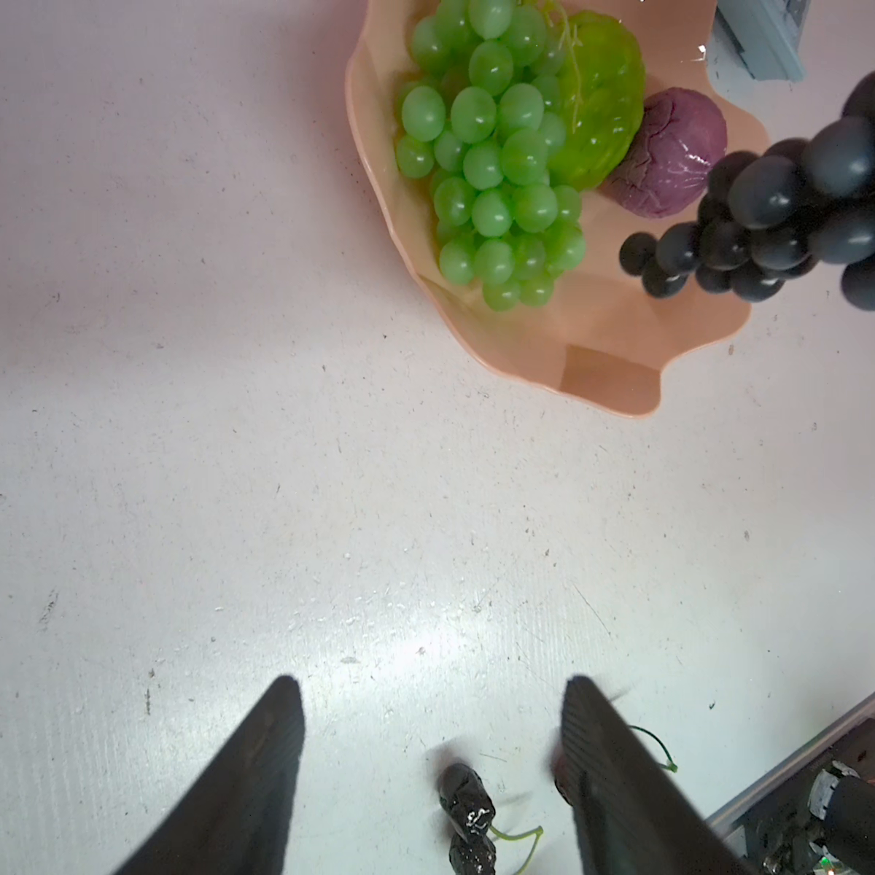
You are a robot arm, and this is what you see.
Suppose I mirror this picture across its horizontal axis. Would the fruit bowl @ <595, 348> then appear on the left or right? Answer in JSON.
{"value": "right"}

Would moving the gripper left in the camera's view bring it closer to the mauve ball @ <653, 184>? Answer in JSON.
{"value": "no"}

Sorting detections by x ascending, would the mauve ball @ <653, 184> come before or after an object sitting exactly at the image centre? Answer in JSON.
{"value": "after"}

